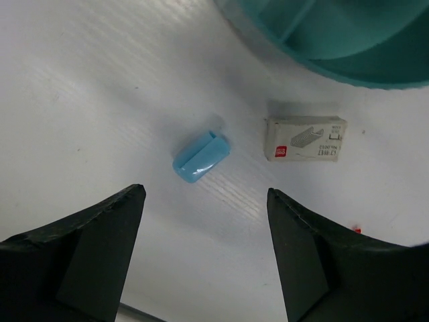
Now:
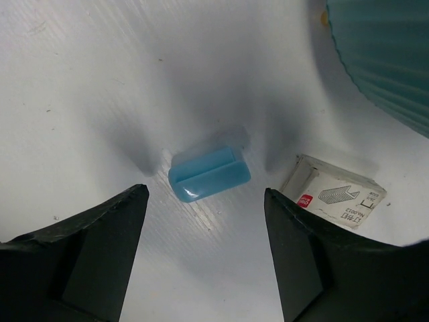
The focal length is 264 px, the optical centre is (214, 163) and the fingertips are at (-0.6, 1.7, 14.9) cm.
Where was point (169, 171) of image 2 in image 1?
[172, 162]
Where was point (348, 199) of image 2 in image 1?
[317, 138]
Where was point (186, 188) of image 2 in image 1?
[188, 170]
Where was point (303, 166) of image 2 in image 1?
[271, 125]
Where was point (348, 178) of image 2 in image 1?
[307, 122]
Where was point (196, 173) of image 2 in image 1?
[191, 156]
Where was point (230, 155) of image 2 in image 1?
[210, 136]
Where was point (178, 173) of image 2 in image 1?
[178, 160]
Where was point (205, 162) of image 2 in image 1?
[195, 145]
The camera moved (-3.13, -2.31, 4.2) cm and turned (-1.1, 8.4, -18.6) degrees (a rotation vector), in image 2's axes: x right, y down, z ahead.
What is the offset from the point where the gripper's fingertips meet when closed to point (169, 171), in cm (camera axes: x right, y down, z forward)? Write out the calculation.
Match in image 1: (172, 162)
Lens distortion: small
Without the rotation = (172, 162) rotated by (1.1, -8.4, 18.6) degrees = (135, 137)
Parallax in x = 135 − 169 = -34 px
Pixels from centre = 135 − 214 = -79 px
Depth = (focal length × move right − pixels from centre × move ahead) / parallax = (264 × (-3.13) − (-79) × 4.2) / (-34) = (-826.32 − (-331.8)) / (-34) = -494.52 / (-34) = 14.5 cm
Right of the camera = (x − centre x) × depth / focal length = (169 − 214) × 14.5 / 264 = -2.5 cm
Down from the camera = (y − centre y) × depth / focal length = (171 − 163) × 14.5 / 264 = 0.4 cm
Offset = (right, down, depth) − fingertips = (-2.5, 0.4, 14.5) − (-0.6, 1.7, 14.9) = (-1.9, -1.3, -0.4) cm
Between the fingers? maybe
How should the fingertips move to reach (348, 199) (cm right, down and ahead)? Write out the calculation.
Match in image 1: (317, 138)
Lens distortion: small
Without the rotation = (317, 138) rotated by (1.1, -8.4, 18.6) degrees = (278, 161)
Parallax in x = 278 − 348 = -70 px
Pixels from centre = 278 − 214 = 64 px
Depth = (focal length × move right − pixels from centre × move ahead) / parallax = (264 × (-3.13) − 64 × 4.2) / (-70) = (-826.32 − 268.8) / (-70) = -1095.12 / (-70) = 15.6 cm
Right of the camera = (x − centre x) × depth / focal length = (348 − 214) × 15.6 / 264 = 7.9 cm
Down from the camera = (y − centre y) × depth / focal length = (199 − 163) × 15.6 / 264 = 2.1 cm
Offset = (right, down, depth) − fingertips = (7.9, 2.1, 15.6) − (-0.6, 1.7, 14.9) = (8.5, 0.4, 0.7) cm
Between the fingers? no
